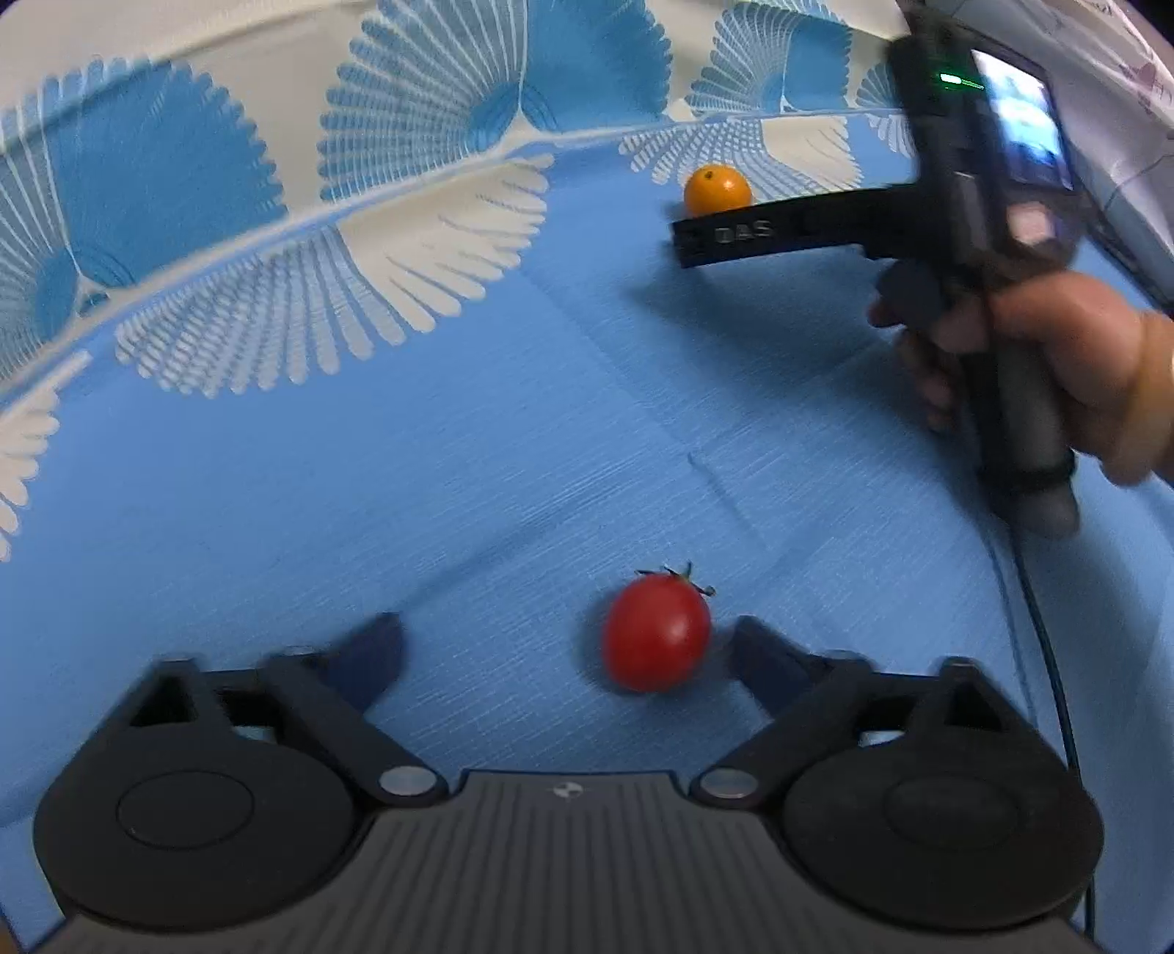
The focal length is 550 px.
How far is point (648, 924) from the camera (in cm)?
3.8
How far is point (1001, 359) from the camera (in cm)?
13.9
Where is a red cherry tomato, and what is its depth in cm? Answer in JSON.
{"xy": [655, 632], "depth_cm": 13.9}
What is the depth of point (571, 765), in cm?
13.3
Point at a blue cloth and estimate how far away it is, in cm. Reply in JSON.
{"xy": [441, 478], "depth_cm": 17.9}
